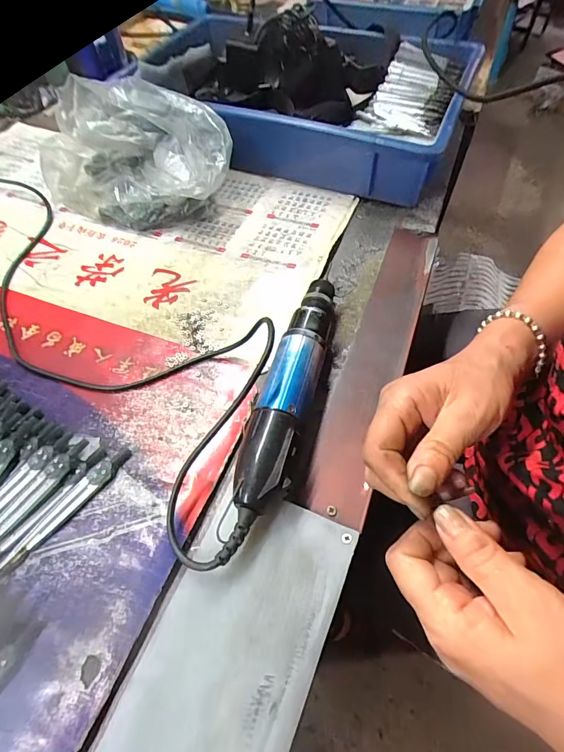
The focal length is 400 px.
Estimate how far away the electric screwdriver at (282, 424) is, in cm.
30.8
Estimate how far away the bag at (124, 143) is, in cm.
46.7
